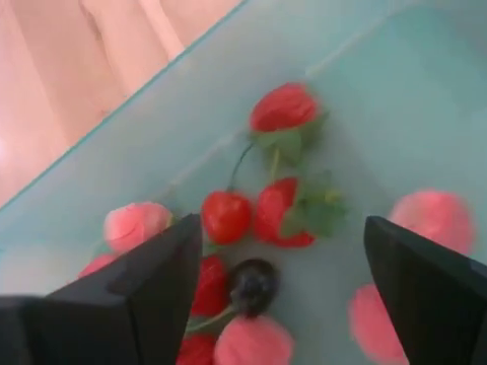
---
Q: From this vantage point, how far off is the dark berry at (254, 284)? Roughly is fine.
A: 144 mm
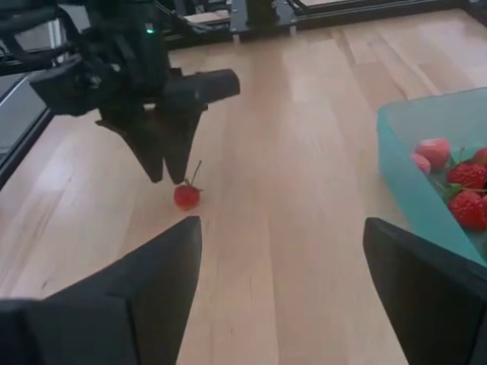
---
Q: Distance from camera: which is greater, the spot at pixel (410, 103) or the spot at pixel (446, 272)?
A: the spot at pixel (410, 103)
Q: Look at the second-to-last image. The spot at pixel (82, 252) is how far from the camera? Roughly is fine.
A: 196 mm
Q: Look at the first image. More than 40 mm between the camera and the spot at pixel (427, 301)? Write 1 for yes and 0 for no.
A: 1
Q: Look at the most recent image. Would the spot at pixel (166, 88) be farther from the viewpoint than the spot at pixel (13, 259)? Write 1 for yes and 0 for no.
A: 0
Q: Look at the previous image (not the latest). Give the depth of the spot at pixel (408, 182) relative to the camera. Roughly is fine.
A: 154 mm
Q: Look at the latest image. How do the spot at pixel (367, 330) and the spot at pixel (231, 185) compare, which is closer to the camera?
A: the spot at pixel (367, 330)
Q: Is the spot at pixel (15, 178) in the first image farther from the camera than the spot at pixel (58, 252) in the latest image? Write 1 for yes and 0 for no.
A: 0
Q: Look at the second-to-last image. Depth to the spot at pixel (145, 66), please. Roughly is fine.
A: 203 mm
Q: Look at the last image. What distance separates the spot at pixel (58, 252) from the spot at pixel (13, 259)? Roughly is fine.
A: 48 mm
